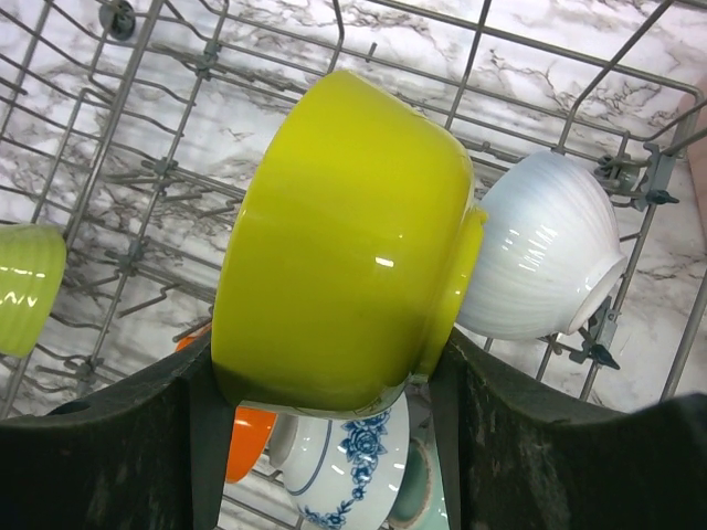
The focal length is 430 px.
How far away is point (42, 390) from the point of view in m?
0.409

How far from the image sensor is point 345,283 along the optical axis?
0.095 meters

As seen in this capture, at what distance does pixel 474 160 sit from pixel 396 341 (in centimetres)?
31.6

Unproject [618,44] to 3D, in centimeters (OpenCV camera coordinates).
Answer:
(23.1, -19.8, 37.9)

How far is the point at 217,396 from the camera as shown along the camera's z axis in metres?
0.118

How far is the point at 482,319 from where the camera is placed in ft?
0.791

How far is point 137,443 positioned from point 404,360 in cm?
6.0

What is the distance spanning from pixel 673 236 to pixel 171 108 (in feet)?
1.544

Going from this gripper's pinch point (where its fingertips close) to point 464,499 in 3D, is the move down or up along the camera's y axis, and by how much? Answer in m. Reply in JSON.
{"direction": "down", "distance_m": 0.040}

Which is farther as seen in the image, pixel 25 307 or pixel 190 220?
pixel 190 220

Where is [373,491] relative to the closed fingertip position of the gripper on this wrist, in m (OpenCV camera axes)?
(0.015, 0.105, 0.089)

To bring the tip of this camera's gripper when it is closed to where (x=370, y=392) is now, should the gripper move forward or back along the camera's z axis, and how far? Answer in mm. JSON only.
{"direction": "back", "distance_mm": 41}

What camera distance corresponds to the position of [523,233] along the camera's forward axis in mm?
218

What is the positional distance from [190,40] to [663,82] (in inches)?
16.85

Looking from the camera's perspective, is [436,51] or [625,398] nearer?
[625,398]

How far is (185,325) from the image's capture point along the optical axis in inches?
15.83

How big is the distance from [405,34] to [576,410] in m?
0.409

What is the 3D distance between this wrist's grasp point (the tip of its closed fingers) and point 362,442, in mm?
122

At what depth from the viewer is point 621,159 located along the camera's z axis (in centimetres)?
33.3

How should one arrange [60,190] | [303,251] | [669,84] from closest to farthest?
[303,251] → [669,84] → [60,190]

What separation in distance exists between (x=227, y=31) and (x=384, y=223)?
0.419 meters

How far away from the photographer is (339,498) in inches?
9.53

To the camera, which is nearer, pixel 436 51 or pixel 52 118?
pixel 436 51

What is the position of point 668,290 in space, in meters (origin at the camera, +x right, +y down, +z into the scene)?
(0.260, 0.019, 0.357)

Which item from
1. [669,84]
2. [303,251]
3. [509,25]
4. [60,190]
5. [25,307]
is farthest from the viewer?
[60,190]

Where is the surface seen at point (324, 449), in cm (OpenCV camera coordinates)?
(-1.9, 10.3, 24.5)

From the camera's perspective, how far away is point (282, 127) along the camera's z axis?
9.5 cm
